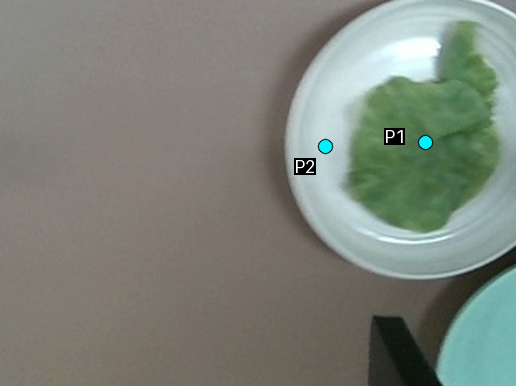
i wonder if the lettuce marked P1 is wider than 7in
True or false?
False.
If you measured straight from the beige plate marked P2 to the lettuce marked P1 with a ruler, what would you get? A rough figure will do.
The distance from the beige plate marked P2 to the lettuce marked P1 is 3in.
